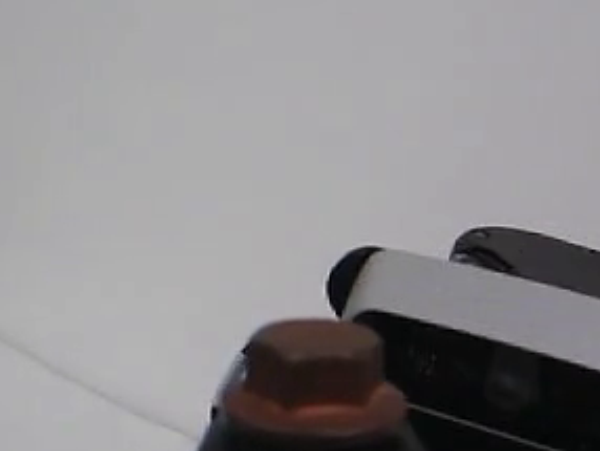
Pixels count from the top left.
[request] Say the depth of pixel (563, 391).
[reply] Roughly 19.6 centimeters from the viewpoint.
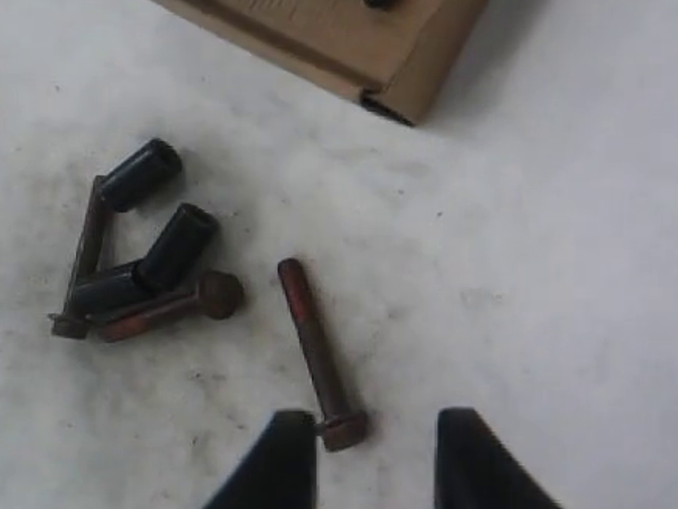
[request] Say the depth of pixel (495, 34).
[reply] Roughly 27.3 centimeters from the viewpoint.
